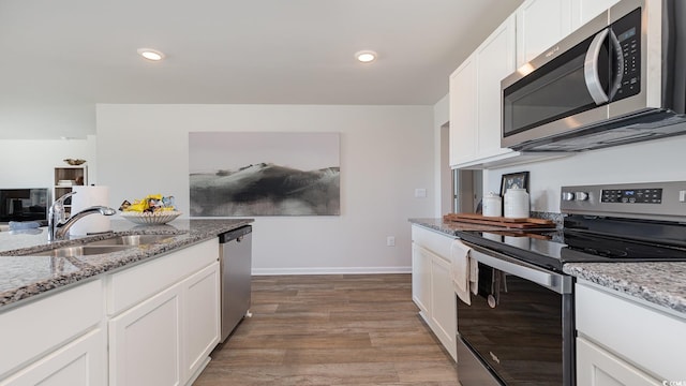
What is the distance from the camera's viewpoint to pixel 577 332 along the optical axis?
89 centimetres

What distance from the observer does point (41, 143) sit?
6.47 metres

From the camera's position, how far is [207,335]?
5.90ft

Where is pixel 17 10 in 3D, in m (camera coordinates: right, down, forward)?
(-2.10, -1.18, 1.95)

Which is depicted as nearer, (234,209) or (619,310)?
(619,310)

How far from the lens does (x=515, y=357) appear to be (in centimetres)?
116

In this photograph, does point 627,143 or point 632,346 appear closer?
point 632,346

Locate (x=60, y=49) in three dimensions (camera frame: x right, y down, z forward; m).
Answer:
(-2.32, -1.18, 2.48)

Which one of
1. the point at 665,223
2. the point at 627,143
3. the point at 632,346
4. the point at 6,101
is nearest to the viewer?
the point at 632,346

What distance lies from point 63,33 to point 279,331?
2743 mm

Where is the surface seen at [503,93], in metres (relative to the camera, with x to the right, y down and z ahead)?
(0.90, -0.56, 1.70)

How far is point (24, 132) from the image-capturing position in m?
5.67

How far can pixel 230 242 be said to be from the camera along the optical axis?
2.15 metres

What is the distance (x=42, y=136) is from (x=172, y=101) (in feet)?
14.8

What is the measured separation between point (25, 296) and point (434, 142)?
4.02 m

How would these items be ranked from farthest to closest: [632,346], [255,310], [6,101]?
[6,101], [255,310], [632,346]

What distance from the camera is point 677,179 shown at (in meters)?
1.16

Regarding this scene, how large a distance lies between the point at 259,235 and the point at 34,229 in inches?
92.5

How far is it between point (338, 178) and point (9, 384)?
345 centimetres

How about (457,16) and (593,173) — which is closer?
(593,173)

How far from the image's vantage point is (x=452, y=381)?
1703mm

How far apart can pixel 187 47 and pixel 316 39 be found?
42.2 inches

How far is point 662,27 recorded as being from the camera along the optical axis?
2.91ft
